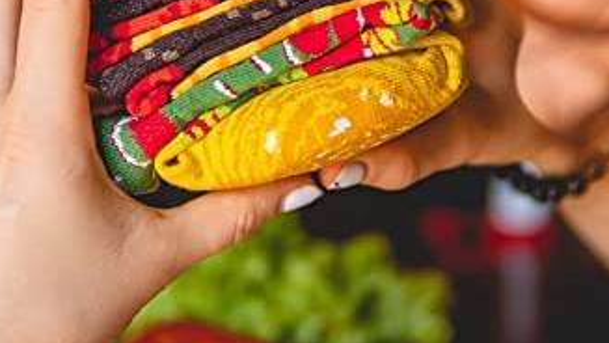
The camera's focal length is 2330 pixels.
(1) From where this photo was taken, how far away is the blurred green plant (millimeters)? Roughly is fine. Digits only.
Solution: 1129
